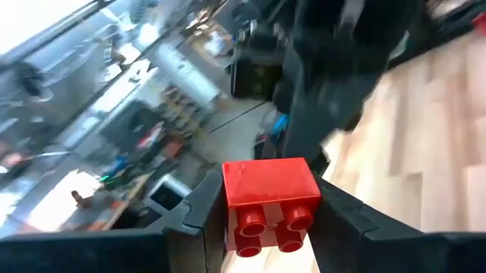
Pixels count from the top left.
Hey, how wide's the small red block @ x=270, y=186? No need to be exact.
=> 3 centimeters.
